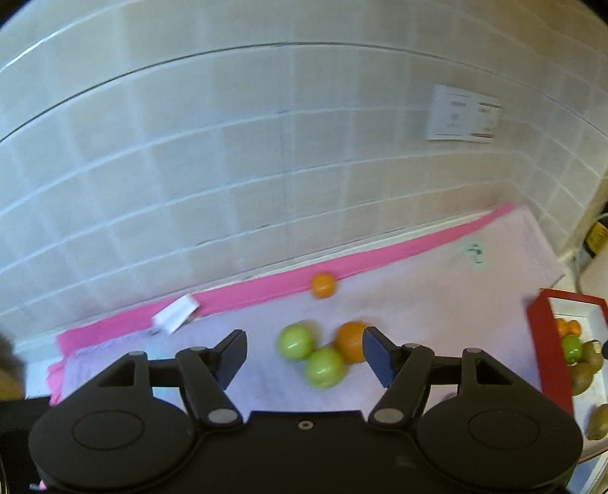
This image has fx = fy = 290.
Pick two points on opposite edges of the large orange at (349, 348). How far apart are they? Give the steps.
True span ≈ 5.4 cm
Endpoints: (347, 364), (353, 321)
Span in the image = √((353 − 347)² + (364 − 321)²) = 43 px
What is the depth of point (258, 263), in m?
0.408
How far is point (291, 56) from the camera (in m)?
0.219
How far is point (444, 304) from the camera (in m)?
0.408
